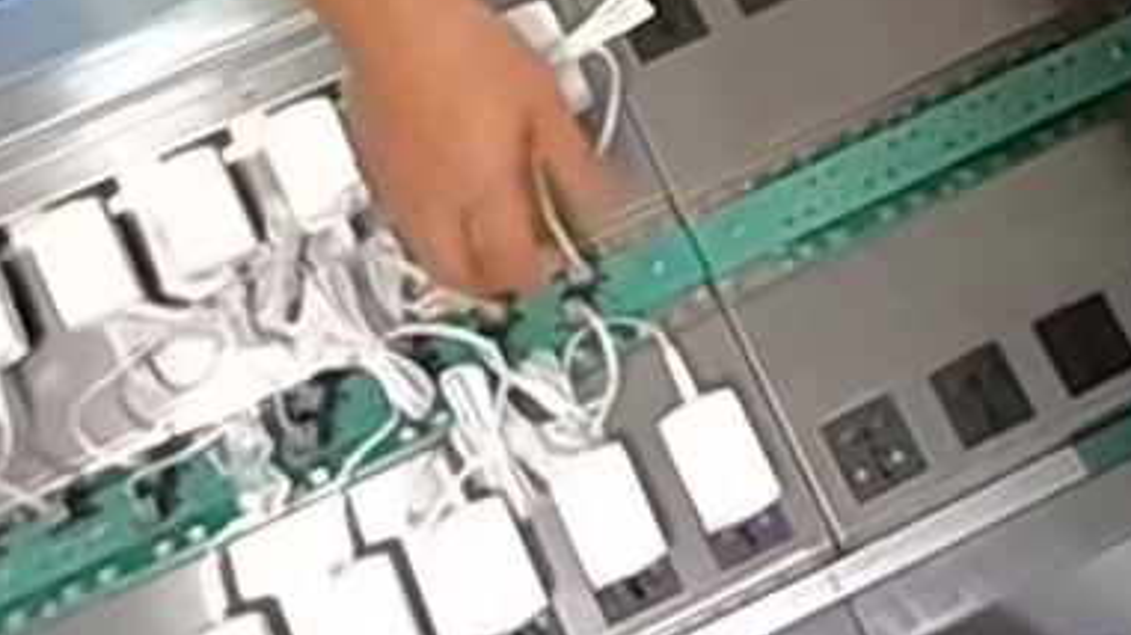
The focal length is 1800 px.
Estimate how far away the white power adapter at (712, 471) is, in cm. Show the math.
Edge pixels: (692, 394), (754, 524)
Physical span ≈ 6.9 cm
Span in the image = √((754 − 692)² + (524 − 394)²) = 144 px
Distance = focal length × physical span ÷ span in the image = 1800 × 6.9 ÷ 144 = 86.2 cm
